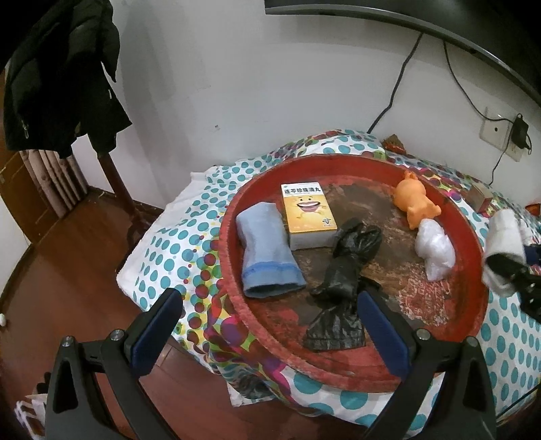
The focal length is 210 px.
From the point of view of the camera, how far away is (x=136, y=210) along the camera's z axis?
2.799ft

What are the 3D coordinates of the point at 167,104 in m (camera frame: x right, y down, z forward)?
(-0.363, -0.448, 0.579)

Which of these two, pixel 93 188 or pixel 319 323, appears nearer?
pixel 319 323

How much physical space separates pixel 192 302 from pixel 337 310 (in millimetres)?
264

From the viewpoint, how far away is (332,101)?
0.405 m

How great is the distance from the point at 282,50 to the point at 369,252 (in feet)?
1.557

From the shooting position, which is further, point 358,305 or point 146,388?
point 146,388

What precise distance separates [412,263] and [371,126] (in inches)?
14.03

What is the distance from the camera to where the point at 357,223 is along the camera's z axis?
0.206 m

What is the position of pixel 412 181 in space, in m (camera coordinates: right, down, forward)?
(0.194, -0.066, 0.230)

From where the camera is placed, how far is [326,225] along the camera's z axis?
0.692 feet

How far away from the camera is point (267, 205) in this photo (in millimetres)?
215

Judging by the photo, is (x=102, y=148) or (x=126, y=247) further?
(x=126, y=247)

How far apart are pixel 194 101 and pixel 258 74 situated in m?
0.245

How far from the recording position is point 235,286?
159 millimetres

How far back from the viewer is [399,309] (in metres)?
0.167

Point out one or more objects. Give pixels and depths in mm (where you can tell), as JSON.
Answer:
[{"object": "dark coat", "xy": [57, 78]}, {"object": "black plastic bag", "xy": [342, 281], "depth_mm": 158}, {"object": "white rolled sock", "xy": [504, 244]}, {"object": "orange toy pig", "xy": [414, 203], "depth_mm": 217}, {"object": "yellow box", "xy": [308, 212], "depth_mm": 226}, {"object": "blue sock", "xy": [265, 250], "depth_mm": 177}]

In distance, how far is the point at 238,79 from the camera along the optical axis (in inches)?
17.59
